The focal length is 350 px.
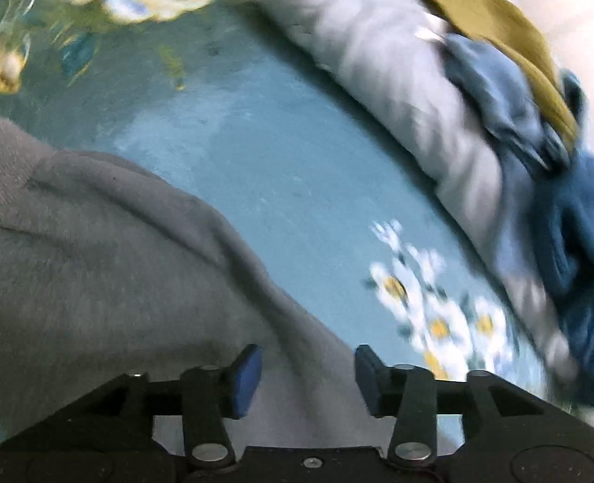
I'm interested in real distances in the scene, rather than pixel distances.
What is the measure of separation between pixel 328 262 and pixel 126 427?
0.218m

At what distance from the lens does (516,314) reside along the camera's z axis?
0.364 m

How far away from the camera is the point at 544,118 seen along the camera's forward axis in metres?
0.270

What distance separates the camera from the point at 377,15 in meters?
0.265

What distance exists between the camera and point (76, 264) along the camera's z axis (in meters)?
0.146

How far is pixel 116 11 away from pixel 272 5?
145mm

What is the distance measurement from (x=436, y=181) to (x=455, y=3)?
0.948 feet

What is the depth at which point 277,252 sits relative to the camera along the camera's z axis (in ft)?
0.823

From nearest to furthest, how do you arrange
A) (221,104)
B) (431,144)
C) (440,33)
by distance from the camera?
(221,104)
(431,144)
(440,33)

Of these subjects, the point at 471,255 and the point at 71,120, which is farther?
the point at 471,255

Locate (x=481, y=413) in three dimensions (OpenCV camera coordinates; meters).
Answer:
(0.044, 0.040, 0.067)

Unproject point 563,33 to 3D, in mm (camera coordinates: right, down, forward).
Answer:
(1099, -919, 938)

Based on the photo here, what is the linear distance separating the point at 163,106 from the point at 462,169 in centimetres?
26.5

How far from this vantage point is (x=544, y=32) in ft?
3.276

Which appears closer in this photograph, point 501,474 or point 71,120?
point 501,474

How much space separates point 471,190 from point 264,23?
26.2cm

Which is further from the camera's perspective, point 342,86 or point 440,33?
point 440,33

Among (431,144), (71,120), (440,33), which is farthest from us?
(440,33)

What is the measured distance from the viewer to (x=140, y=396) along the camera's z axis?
0.083 meters

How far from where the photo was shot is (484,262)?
0.341 meters

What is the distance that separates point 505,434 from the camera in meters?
0.055

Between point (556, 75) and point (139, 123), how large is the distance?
50.7 cm

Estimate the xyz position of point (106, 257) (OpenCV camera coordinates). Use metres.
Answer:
(-0.095, 0.006, 0.154)
